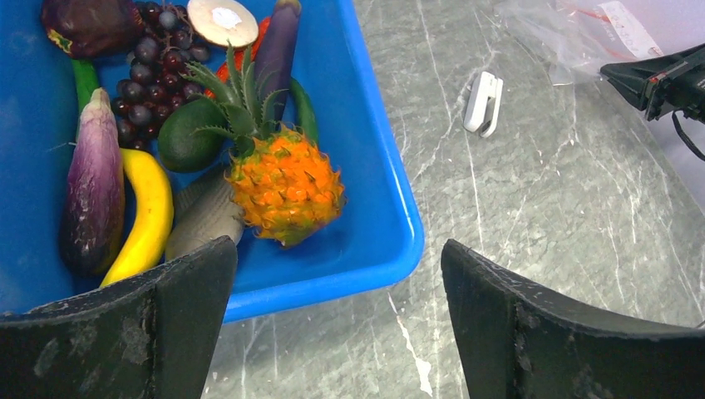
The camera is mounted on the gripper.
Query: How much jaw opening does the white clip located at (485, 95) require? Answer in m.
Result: around 0.045 metres
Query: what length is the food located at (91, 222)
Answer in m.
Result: around 0.147 metres
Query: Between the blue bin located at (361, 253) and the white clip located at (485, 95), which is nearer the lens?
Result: the blue bin
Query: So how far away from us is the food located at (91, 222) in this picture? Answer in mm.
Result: around 292 millimetres
